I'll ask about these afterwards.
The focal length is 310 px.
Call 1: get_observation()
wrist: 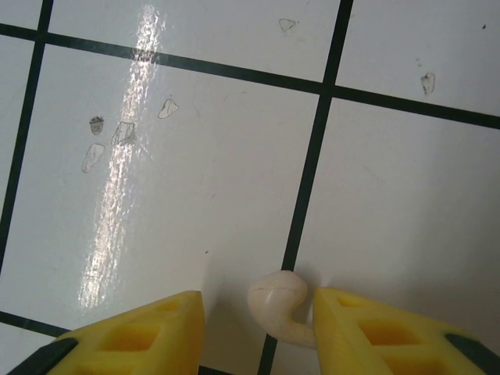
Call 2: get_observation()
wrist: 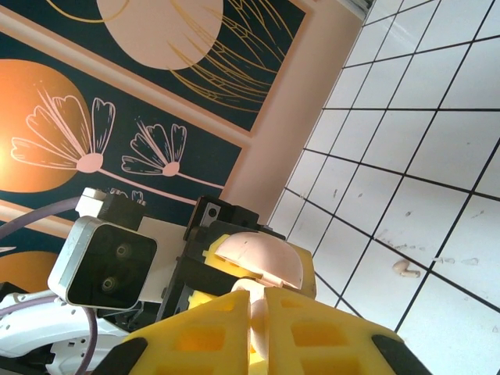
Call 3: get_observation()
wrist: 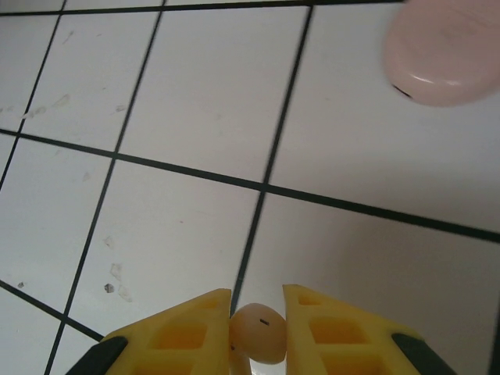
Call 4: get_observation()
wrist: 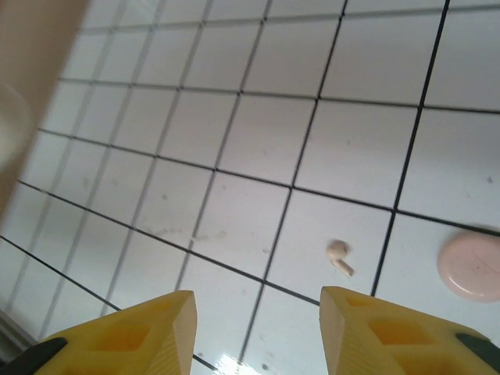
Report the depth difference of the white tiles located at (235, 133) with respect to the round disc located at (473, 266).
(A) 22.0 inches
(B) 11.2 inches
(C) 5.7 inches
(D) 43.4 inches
C
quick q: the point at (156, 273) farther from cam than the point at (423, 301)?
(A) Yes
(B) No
A
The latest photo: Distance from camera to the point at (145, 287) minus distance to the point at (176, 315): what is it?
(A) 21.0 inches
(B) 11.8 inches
B
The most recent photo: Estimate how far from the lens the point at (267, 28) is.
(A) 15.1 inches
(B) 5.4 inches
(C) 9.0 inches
A
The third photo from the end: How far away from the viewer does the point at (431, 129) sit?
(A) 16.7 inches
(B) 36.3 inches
A
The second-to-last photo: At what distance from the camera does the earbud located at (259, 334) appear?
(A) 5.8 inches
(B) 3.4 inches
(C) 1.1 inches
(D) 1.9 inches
B
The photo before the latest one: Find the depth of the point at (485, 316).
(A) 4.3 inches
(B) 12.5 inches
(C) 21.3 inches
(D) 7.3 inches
A
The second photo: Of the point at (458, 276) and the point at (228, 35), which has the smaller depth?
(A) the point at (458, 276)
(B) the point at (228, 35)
A
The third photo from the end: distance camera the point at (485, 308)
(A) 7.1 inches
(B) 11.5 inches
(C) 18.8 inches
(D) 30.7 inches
B
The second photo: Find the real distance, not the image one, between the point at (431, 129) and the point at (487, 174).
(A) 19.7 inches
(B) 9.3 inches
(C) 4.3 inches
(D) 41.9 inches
C
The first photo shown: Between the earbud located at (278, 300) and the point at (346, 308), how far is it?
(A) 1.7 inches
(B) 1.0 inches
B
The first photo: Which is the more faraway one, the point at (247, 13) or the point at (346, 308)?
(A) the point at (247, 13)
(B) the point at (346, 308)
A
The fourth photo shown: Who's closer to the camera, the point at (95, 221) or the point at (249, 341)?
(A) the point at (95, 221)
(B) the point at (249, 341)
B
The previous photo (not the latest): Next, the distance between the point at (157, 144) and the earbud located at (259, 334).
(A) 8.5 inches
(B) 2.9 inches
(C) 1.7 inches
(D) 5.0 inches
D
